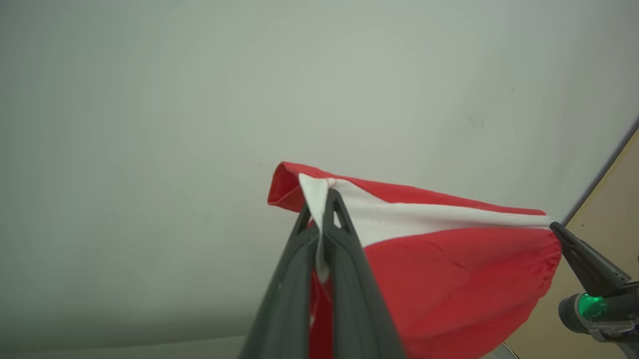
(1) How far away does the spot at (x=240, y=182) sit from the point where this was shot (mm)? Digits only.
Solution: 374
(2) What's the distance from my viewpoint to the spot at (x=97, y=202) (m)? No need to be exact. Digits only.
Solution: 0.29
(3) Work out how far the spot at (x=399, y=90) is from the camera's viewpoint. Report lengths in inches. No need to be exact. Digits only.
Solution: 16
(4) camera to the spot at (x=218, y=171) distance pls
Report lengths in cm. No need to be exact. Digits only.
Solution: 35
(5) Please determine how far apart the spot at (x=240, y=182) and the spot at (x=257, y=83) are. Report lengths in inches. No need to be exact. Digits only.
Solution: 6
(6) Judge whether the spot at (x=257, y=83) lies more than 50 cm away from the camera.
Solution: no
